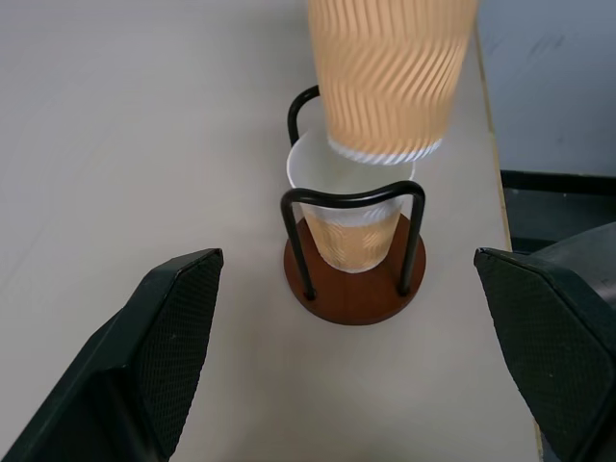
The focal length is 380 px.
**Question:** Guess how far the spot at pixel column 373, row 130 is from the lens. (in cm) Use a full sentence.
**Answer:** The spot at pixel column 373, row 130 has a depth from the camera of 15.5 cm.

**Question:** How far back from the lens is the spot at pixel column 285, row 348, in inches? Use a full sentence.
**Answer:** Looking through the camera, the spot at pixel column 285, row 348 is about 9.9 in away.

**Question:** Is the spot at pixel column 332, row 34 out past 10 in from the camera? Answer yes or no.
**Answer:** No

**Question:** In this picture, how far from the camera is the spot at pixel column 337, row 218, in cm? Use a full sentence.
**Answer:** The estimated depth of the spot at pixel column 337, row 218 from the camera is 19.2 cm.

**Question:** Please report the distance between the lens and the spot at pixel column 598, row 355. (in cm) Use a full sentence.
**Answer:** Relative to the camera, the spot at pixel column 598, row 355 sits at a depth of 6.1 cm.

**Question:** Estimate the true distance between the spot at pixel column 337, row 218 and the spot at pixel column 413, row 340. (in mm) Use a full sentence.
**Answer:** Between the spot at pixel column 337, row 218 and the spot at pixel column 413, row 340, the distance is 109 mm.

